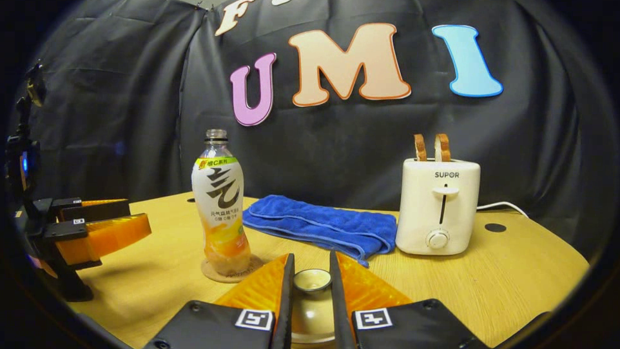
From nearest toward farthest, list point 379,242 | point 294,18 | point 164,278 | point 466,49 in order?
1. point 164,278
2. point 379,242
3. point 466,49
4. point 294,18

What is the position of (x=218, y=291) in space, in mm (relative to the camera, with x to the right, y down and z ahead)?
(-122, 178, 217)

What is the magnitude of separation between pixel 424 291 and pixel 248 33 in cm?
127.7

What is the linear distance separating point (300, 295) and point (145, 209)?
28.53 inches

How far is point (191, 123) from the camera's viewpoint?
955 millimetres

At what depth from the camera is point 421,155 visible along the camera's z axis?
1.220ft

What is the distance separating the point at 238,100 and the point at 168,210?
0.628 metres

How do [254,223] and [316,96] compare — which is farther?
[316,96]

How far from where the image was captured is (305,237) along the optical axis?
0.390m

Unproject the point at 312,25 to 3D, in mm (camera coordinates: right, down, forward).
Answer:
(8, -715, 666)

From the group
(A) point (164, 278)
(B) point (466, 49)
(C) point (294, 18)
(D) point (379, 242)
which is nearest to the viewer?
(A) point (164, 278)

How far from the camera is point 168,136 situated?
35.96 inches

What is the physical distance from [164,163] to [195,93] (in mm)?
464

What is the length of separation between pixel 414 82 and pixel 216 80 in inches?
37.49

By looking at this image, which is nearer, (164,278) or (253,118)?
(164,278)

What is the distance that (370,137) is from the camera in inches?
26.02

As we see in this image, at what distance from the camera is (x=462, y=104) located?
1.641 ft

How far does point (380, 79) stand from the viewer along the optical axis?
608 mm

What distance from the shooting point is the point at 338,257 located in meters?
0.142

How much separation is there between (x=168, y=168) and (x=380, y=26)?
4.073 ft

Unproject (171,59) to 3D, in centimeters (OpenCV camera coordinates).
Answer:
(-85.1, -77.1, 85.5)

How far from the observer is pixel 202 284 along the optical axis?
0.226 metres
